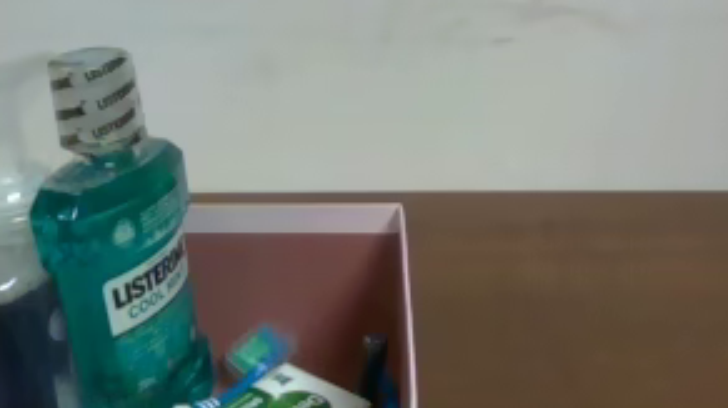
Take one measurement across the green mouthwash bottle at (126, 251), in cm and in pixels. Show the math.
Actual span ≈ 5.6 cm
Edges: (47, 263), (183, 243)
Span in the image = √((183 − 47)² + (263 − 243)²) = 137 px
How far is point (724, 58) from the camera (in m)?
0.56
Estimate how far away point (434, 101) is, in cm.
59.2
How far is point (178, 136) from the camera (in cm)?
61.7
